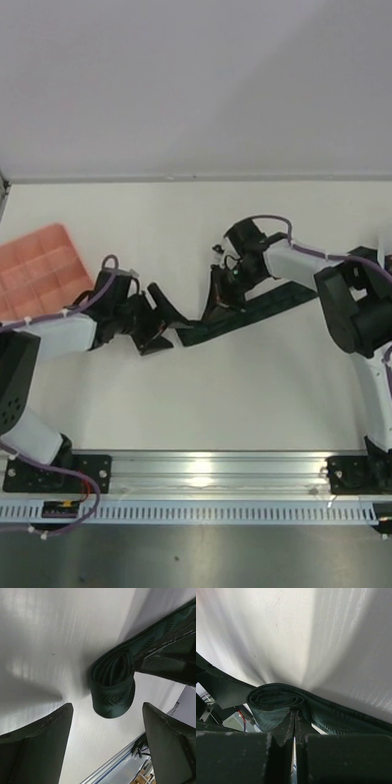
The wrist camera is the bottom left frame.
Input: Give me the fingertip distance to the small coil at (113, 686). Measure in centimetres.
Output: 2.0 cm
